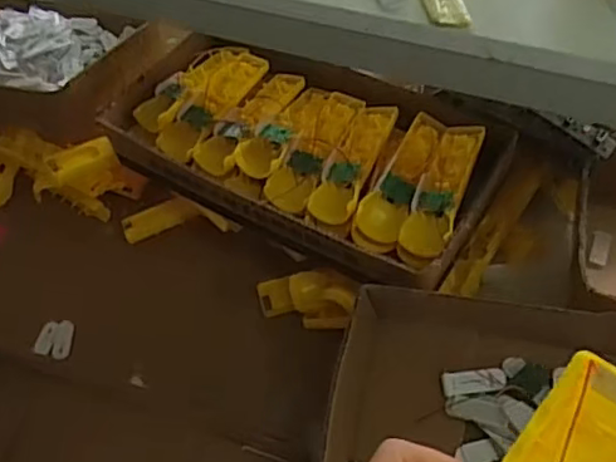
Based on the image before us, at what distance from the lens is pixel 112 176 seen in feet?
2.984

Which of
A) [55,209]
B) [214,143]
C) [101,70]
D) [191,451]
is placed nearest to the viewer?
[191,451]

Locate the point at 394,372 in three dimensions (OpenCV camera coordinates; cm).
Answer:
(8.1, 13.3, 66.9)

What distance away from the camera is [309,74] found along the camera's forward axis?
2.837 feet

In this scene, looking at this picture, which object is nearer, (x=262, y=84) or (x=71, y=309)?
(x=262, y=84)

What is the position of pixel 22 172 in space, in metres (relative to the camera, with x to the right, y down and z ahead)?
(-0.402, -0.082, 0.998)

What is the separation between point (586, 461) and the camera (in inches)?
10.32

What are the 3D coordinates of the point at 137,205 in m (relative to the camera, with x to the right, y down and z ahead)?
(-0.230, -0.035, 0.960)

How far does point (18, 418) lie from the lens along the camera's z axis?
0.773 metres

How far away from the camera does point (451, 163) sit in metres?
0.741

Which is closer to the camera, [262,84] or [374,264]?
[374,264]

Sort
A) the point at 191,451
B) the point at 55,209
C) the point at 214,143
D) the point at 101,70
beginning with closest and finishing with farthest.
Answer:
the point at 191,451, the point at 214,143, the point at 101,70, the point at 55,209

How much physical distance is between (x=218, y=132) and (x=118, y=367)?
1.167ft

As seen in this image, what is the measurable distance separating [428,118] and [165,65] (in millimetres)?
328

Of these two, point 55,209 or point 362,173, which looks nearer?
point 362,173

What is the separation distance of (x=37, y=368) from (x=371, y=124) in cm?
46.7

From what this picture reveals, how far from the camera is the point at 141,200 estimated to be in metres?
0.959

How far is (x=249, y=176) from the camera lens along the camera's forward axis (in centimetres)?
77.6

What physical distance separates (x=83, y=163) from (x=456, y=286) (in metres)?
0.470

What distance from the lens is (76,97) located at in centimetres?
87.3

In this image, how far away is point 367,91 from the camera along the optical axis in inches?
33.48

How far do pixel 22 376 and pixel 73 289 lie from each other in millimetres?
214

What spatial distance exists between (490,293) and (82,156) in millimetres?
513
